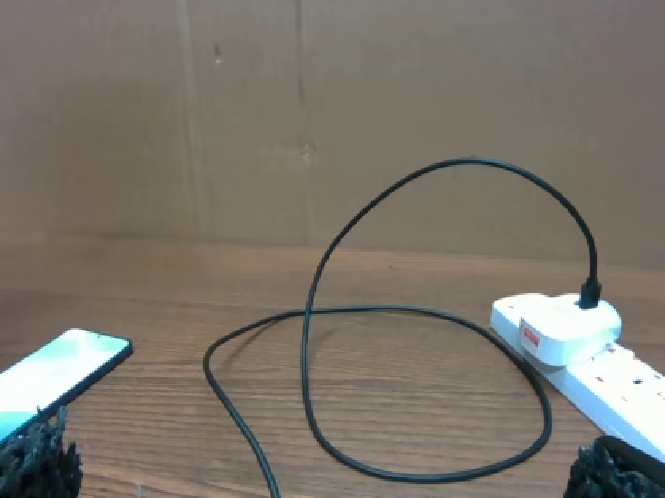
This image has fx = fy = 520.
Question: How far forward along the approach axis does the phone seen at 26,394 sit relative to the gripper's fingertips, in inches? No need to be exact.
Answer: I'd say 10in.

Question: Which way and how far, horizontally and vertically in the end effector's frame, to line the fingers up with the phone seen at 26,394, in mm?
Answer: The gripper should go 239mm to the left and 175mm down.

